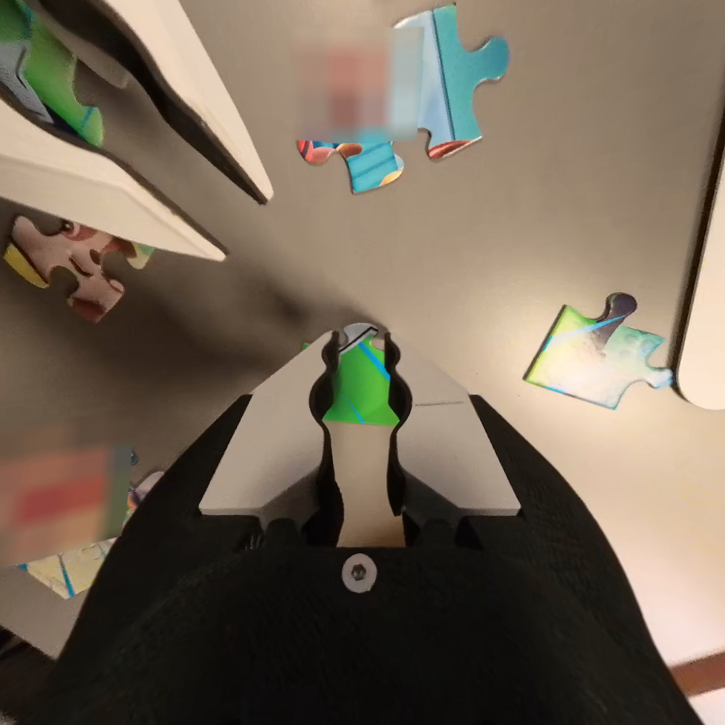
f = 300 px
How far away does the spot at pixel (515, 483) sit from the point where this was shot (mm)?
68
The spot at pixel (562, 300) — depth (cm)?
15
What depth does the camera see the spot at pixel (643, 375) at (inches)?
6
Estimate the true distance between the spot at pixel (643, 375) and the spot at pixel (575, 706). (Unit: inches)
7
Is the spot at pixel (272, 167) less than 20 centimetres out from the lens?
Yes.
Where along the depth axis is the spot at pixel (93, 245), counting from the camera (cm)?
14
